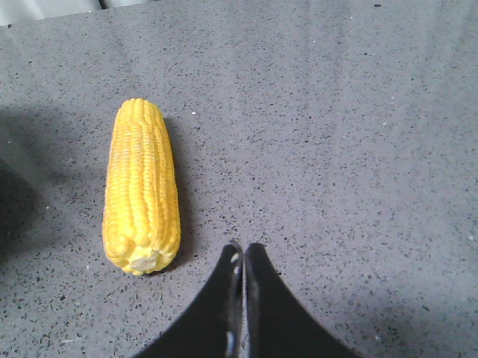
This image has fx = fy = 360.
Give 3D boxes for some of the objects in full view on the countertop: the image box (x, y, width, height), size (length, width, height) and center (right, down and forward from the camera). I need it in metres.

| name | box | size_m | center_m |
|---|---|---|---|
| yellow corn cob | [102, 98, 78, 177] | [0.148, 0.045, 0.049] | [-0.071, 0.000, 0.282] |

